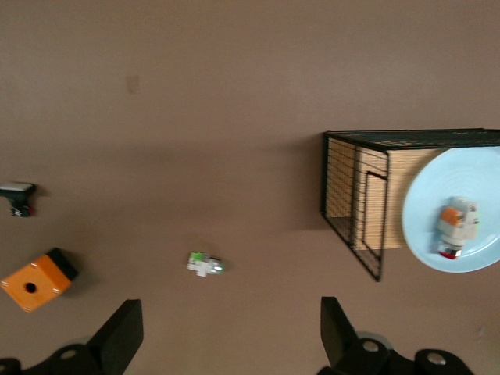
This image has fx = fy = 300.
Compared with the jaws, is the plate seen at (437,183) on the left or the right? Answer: Easy: right.
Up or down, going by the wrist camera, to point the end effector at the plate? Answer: Up, in its own frame.
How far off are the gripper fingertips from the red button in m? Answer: Close to 0.372 m.
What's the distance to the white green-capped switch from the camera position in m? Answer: The camera is 0.561 m from the white green-capped switch.
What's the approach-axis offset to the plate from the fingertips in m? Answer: Something like 0.241 m.
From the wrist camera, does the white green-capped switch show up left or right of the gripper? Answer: My answer: left.
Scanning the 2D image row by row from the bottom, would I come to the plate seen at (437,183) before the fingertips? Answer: No.
